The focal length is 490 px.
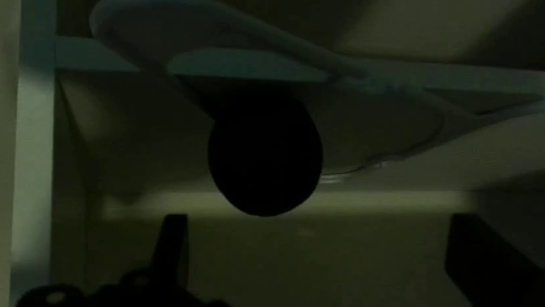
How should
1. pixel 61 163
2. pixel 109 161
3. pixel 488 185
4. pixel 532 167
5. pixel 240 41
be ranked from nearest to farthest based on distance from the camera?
1. pixel 240 41
2. pixel 61 163
3. pixel 109 161
4. pixel 532 167
5. pixel 488 185

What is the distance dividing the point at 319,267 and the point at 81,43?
1.500 feet

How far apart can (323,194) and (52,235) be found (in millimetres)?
454

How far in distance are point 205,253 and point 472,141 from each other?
30.5cm

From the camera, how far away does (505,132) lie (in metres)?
0.345

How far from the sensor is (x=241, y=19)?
5.54 inches

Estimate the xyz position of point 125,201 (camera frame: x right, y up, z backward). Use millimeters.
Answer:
(-161, -53, -518)

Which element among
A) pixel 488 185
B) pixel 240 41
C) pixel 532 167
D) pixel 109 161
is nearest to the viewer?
pixel 240 41

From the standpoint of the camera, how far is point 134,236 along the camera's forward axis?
51.7 cm

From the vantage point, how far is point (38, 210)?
0.168 metres

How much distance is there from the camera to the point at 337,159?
396 millimetres

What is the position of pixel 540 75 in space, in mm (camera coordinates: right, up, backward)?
(132, 38, -256)

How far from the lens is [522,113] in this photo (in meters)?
0.271

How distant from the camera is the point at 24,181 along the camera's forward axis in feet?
0.551

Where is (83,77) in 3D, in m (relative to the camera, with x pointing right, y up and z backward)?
(-0.076, 0.031, -0.189)

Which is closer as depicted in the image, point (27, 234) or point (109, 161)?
point (27, 234)

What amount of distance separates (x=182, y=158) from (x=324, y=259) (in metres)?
0.291

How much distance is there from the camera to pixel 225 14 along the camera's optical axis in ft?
0.449

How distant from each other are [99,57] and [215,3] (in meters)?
0.072

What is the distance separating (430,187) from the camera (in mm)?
615

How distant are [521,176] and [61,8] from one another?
0.521m

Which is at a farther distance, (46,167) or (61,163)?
(61,163)

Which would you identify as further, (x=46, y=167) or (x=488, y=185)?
(x=488, y=185)
